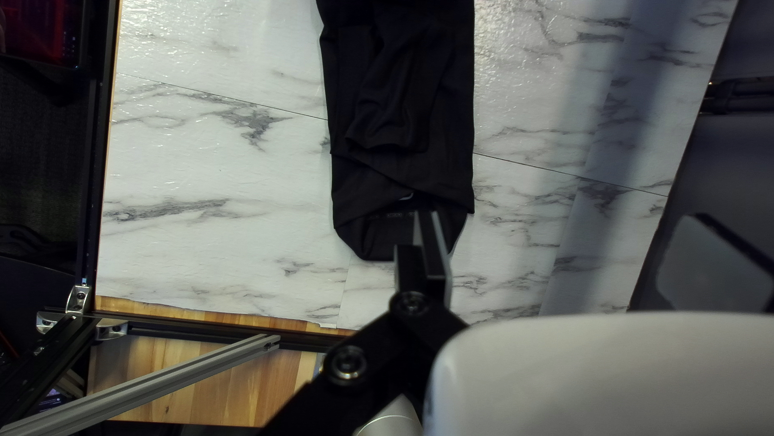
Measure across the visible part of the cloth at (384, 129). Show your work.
Real size ≈ 18.7 cm
Edges: (329, 129), (473, 129)
Size in pixels = 473 − 329 = 144 px
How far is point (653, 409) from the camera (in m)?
0.063
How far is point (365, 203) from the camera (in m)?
0.538
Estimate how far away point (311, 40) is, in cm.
50.4
